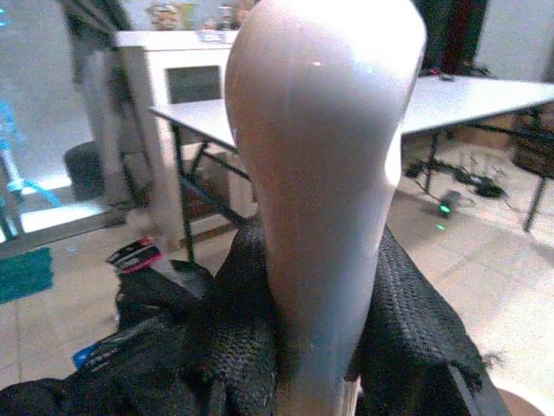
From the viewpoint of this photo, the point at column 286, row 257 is 6.0 cm away.
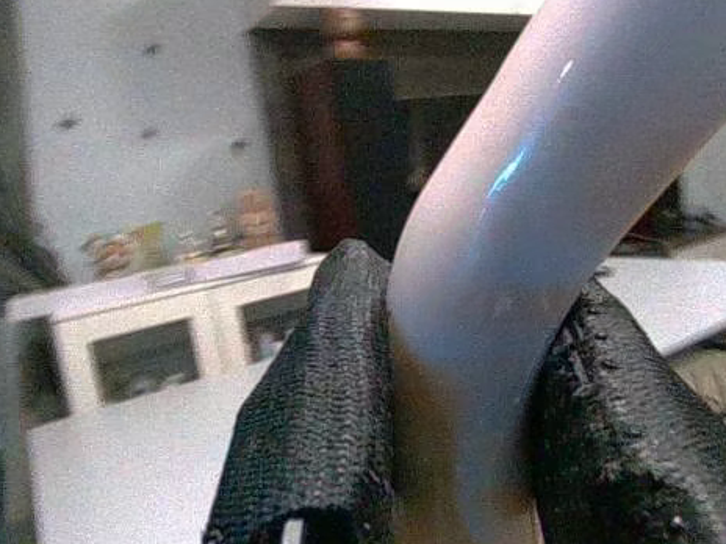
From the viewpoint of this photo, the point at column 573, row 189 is 6.5 cm away.
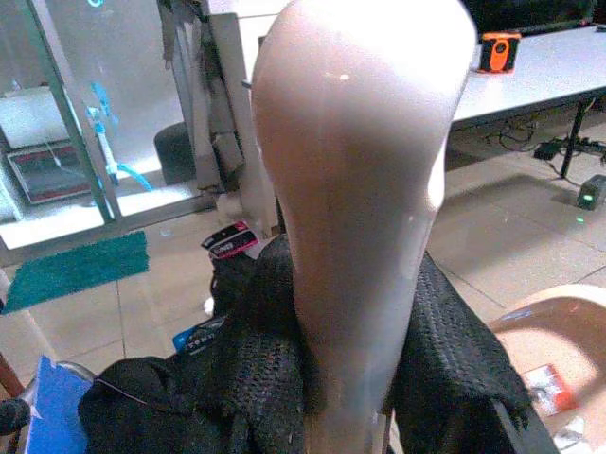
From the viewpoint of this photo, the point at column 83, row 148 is 153.9 cm away.
